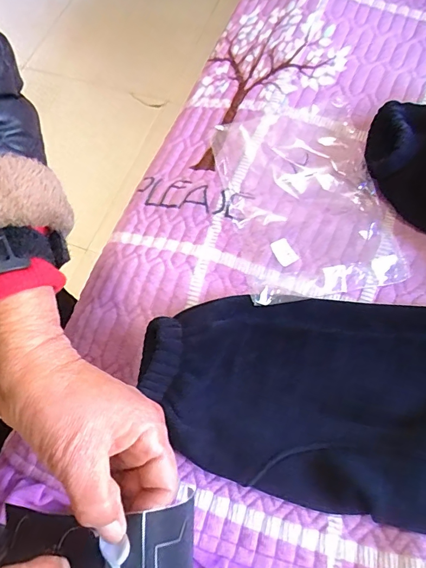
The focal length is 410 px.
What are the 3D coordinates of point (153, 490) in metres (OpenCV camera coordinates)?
(-0.032, 0.112, 0.222)

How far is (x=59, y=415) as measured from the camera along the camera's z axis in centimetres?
20.3

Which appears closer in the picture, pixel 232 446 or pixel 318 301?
pixel 232 446

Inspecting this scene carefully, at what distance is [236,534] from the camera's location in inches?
15.37

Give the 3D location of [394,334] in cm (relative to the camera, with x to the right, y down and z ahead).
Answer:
(19.7, 5.5, 44.3)

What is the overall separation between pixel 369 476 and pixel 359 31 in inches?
22.59

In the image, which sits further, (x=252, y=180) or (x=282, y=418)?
(x=252, y=180)

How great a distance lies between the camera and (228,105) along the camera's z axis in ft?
1.94

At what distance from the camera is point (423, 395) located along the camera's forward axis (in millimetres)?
418

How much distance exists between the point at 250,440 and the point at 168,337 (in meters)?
0.13

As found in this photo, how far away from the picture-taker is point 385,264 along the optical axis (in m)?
0.44

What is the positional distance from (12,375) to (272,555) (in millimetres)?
312

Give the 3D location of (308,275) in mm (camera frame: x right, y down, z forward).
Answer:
(103, -9, 443)

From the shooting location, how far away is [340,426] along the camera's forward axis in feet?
1.35

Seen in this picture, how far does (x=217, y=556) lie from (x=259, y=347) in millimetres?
199

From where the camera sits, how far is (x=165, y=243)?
20.06 inches

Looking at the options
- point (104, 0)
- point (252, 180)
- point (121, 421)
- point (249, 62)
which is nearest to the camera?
point (121, 421)

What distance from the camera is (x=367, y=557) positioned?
1.232 ft

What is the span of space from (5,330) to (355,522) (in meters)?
0.36

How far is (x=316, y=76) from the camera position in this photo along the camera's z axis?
0.57 meters

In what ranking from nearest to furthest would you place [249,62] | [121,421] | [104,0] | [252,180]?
[121,421] < [252,180] < [249,62] < [104,0]

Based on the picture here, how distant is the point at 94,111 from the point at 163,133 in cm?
28.9
